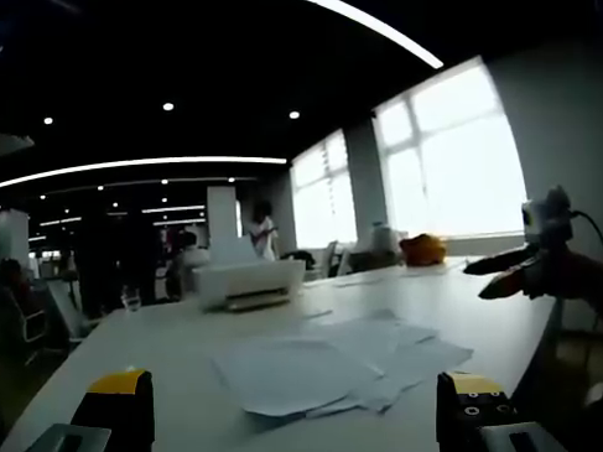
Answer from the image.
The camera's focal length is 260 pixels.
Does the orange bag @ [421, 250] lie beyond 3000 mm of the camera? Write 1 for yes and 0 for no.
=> 0
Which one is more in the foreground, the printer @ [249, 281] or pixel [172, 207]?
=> the printer @ [249, 281]
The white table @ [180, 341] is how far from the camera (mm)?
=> ~542 mm
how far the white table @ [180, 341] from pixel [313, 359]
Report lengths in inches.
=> ~13.6 in
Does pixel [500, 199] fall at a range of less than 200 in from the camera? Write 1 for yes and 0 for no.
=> 1
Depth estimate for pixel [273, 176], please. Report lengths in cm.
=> ~596.1 cm
